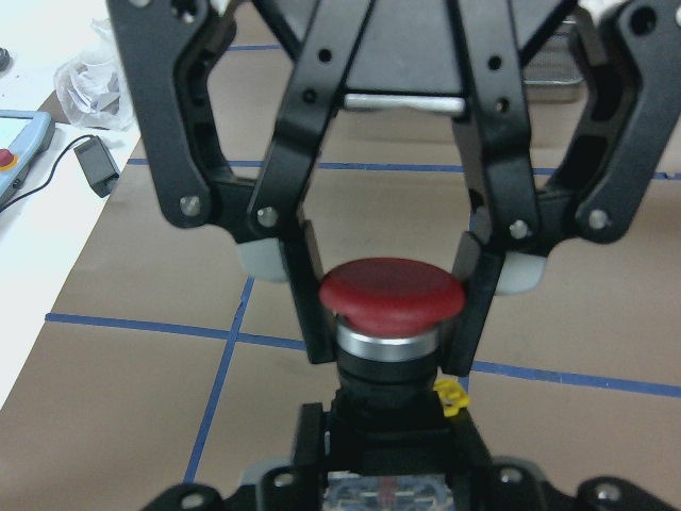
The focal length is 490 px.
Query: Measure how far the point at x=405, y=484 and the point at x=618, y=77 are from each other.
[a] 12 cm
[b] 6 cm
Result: a
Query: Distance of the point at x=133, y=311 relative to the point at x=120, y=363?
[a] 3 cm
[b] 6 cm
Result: b
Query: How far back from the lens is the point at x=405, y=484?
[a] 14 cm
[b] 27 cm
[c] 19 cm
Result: a
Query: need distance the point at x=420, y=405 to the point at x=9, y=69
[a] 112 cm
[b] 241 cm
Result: a
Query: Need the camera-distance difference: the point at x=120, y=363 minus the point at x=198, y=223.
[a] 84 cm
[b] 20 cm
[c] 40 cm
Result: c
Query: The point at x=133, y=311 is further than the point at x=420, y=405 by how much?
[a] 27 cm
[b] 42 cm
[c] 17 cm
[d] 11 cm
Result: b
